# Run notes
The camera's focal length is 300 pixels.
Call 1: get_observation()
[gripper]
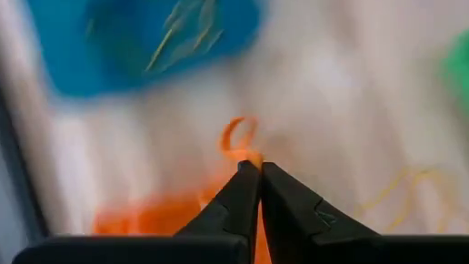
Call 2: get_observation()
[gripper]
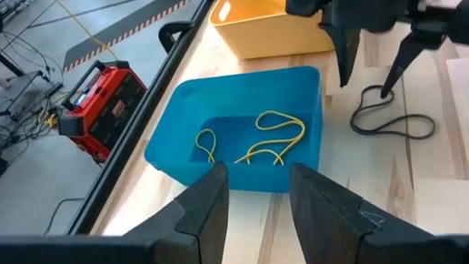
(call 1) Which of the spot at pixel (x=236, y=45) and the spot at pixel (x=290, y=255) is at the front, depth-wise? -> spot at pixel (x=290, y=255)
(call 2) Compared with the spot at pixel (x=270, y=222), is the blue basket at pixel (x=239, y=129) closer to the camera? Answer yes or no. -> No
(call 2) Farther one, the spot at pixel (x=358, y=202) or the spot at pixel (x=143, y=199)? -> spot at pixel (x=143, y=199)
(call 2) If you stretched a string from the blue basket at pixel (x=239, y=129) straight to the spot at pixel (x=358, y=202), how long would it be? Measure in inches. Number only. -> 12.3
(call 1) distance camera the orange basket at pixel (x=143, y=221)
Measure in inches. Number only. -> 11.6
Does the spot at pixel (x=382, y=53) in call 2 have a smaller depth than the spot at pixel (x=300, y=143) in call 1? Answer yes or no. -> No
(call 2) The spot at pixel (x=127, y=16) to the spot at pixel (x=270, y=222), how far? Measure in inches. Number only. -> 133.7
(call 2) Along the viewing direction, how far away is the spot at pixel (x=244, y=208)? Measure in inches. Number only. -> 12.4
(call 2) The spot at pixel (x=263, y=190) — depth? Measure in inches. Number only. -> 12.5
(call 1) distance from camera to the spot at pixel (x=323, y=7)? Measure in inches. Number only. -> 10.3
